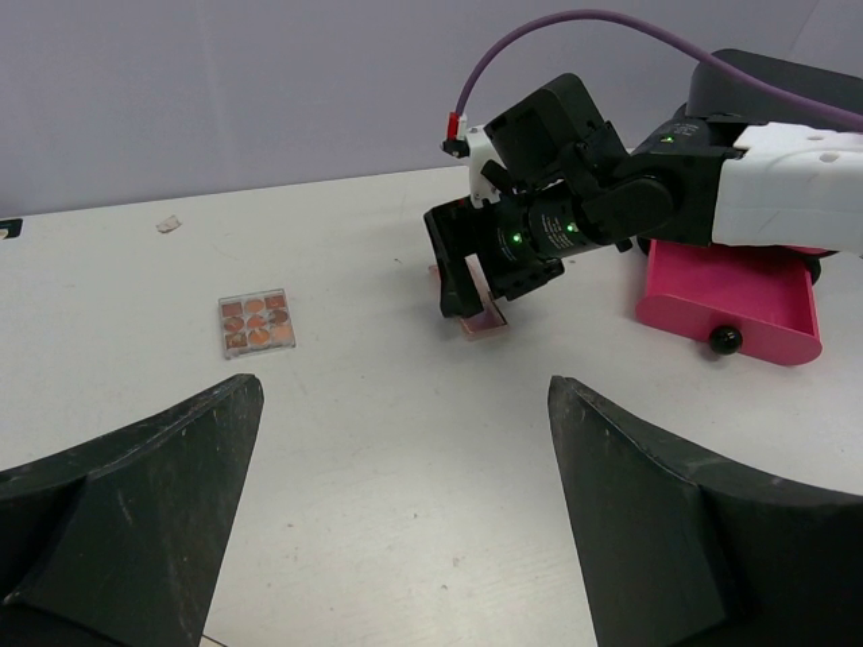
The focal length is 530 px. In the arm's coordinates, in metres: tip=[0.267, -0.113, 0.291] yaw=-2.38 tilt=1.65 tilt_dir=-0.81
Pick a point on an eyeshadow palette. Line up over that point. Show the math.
Eyeshadow palette: at (252, 320)
Where the gripper would land: (372, 640)
Error right in the image: about -0.135 m
Error up in the image: about 0.273 m
Image right, in the arm's axes = (cos(yaw), sin(yaw)) = (cos(-2.38), sin(-2.38)) = (-0.724, -0.690)
Image up, in the arm's axes = (-sin(yaw), cos(yaw)) = (0.690, -0.724)
Move = error right * image right + error up * image up = -0.135 * (-0.724, -0.690) + 0.273 * (0.690, -0.724) = (0.286, -0.105) m
Target = tip + move = (0.267, -0.113) + (0.286, -0.105) = (0.553, -0.218) m
Distance to move = sqrt(0.286^2 + (-0.105)^2) = 0.305 m
Lined up before moving (within 0.02 m)? 0.305 >= 0.02, so no
